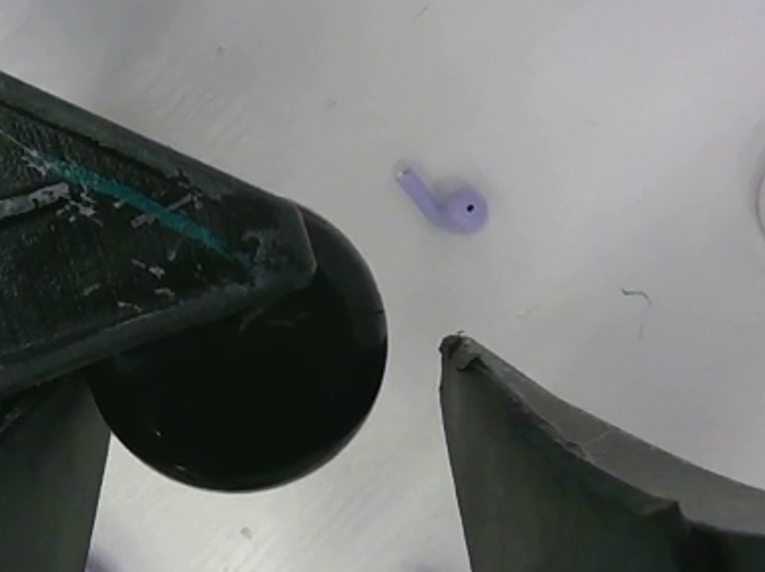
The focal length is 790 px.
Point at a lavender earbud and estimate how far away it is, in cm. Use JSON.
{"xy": [458, 211], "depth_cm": 26.0}
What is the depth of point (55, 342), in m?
0.105
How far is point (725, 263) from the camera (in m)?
0.267
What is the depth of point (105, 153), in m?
0.105
